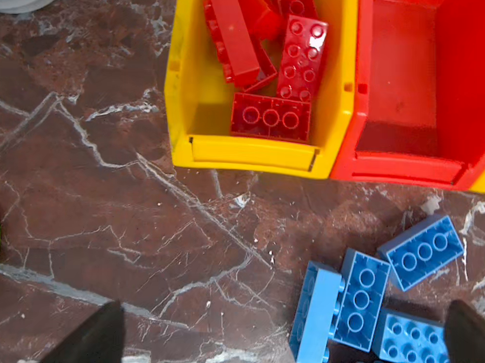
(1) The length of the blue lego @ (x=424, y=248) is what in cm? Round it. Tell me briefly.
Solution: Looks like 6 cm.
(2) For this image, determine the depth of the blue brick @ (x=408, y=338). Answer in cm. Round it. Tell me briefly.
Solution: Approximately 27 cm.
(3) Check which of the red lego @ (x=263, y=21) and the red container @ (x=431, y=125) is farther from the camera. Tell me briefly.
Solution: The red container, I'd say.
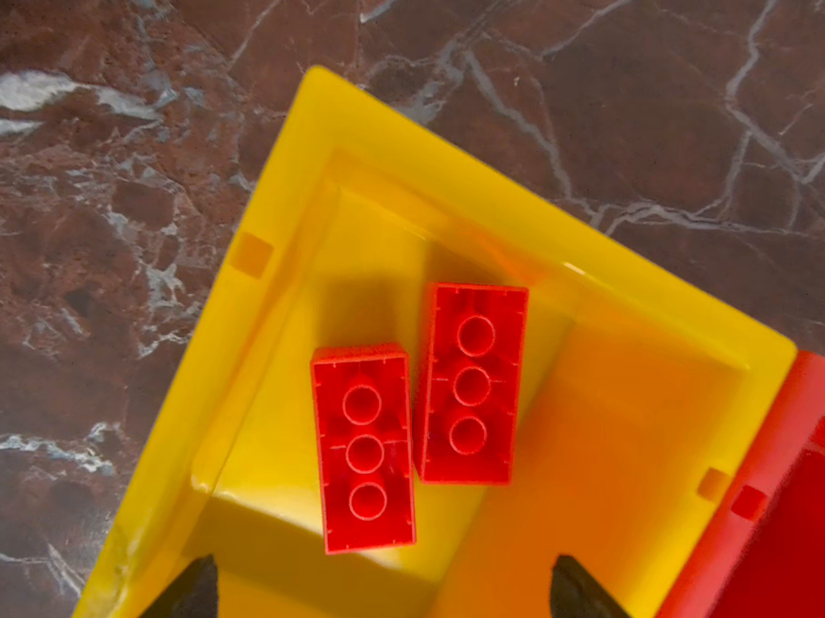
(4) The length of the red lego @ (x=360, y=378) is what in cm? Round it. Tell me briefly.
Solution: Looks like 7 cm.
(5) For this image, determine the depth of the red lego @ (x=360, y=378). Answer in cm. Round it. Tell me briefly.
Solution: Approximately 15 cm.
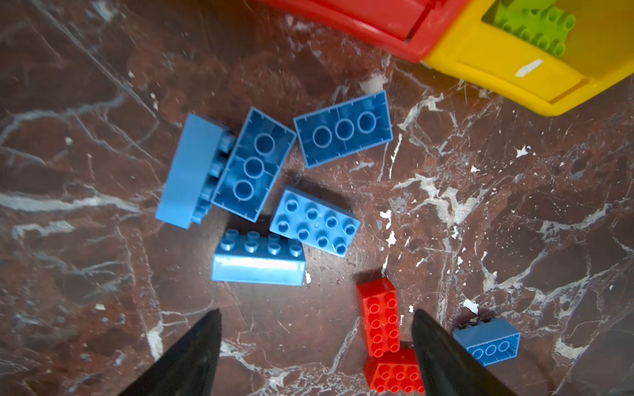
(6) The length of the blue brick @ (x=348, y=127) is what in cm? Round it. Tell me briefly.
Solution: Looks like 6 cm.
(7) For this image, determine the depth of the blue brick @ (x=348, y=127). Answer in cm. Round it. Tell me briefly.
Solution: Approximately 15 cm.
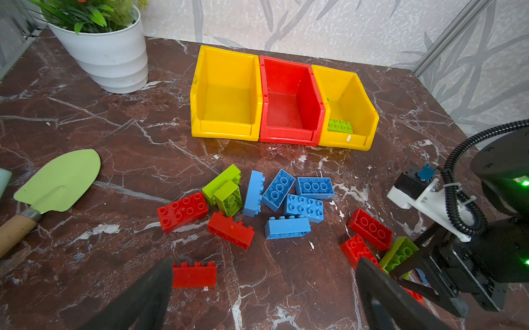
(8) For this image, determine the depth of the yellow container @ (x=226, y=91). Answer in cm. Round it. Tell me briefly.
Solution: Approximately 44 cm.
